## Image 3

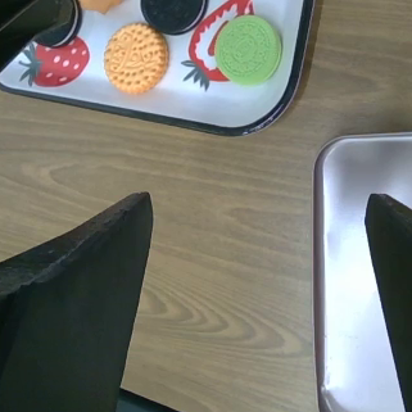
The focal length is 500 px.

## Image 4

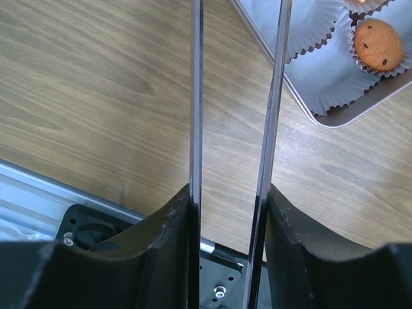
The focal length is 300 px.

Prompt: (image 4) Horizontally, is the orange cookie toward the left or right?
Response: Right

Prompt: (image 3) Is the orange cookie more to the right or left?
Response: Left

